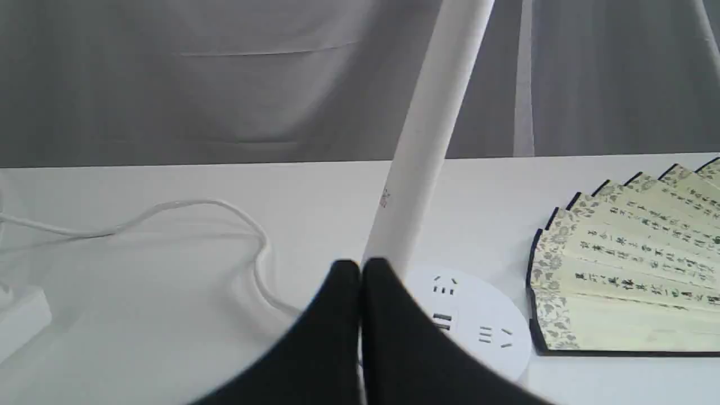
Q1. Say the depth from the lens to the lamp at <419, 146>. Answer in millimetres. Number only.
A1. 299

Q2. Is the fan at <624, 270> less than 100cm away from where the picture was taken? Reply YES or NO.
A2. YES

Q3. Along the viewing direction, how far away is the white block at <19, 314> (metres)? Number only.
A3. 0.392

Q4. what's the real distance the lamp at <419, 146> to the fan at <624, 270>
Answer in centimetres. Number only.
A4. 27.7

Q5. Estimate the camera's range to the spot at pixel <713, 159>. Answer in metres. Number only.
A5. 0.656

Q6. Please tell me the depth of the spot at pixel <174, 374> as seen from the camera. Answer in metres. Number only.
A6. 0.371

